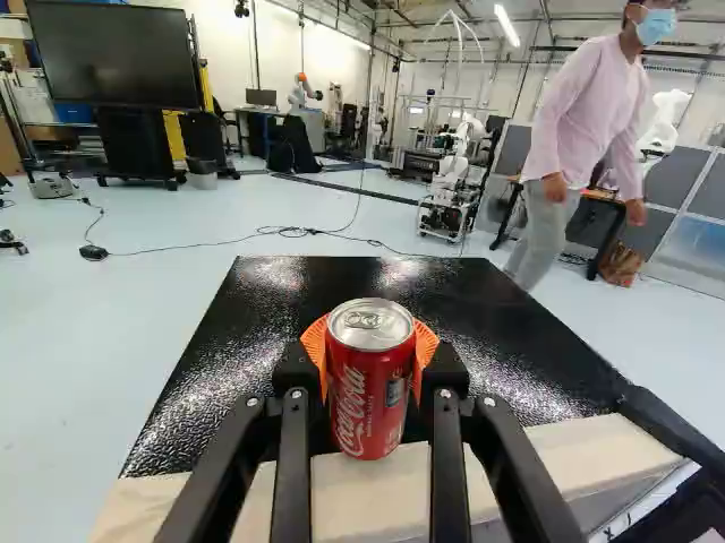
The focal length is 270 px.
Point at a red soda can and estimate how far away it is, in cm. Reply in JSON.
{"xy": [372, 385], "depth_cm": 16.2}
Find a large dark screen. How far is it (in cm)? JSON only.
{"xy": [108, 58], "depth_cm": 255.1}
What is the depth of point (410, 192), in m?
4.735
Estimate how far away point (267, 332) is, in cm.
33.0
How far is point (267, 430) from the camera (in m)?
0.117
